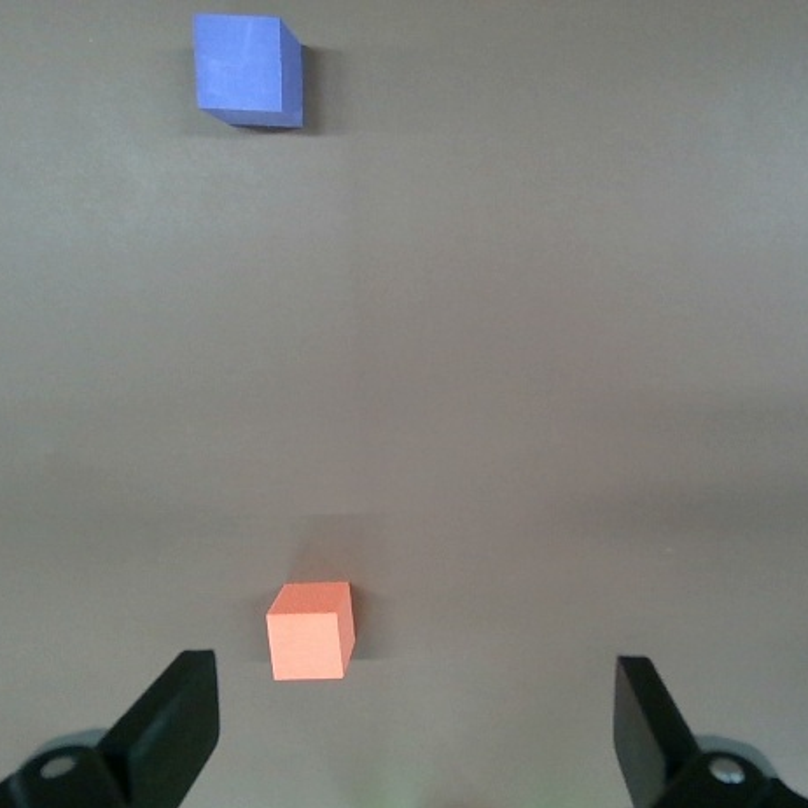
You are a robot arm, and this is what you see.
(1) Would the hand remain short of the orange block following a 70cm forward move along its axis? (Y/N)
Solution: N
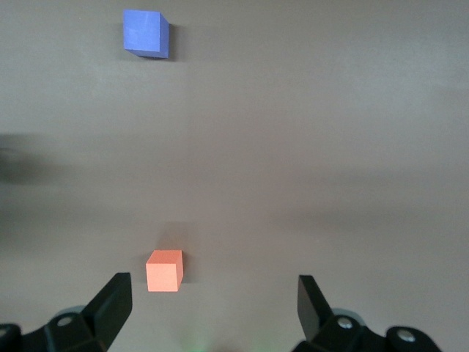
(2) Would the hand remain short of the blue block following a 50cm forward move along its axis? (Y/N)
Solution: N
